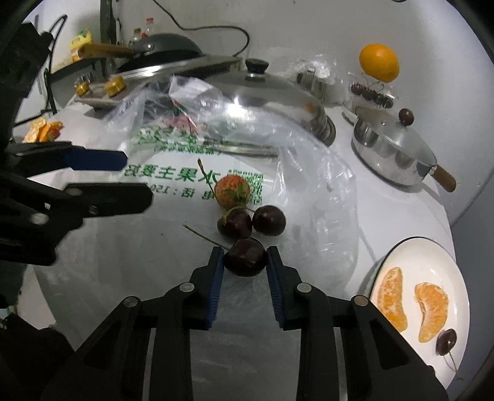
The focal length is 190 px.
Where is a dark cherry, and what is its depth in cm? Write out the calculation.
Position in the image: (268, 219)
Endpoints: (254, 214), (285, 226)
Apparent size = sqrt((285 - 254)^2 + (226 - 214)^2) = 33 px
Real size: about 2.6 cm
Depth = focal length * real size / apparent size = 190 * 2.6 / 33 = 15.0 cm
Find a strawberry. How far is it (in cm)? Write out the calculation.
Position in the image: (232, 190)
Endpoints: (215, 195), (250, 187)
Apparent size = sqrt((250 - 215)^2 + (195 - 187)^2) = 36 px
Real size: about 3.0 cm
Depth = focal length * real size / apparent size = 190 * 3.0 / 36 = 15.8 cm
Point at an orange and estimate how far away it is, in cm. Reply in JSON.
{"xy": [371, 61], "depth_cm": 23.5}
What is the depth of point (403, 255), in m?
0.124
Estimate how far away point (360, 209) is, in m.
0.190
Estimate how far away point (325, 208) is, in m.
0.126
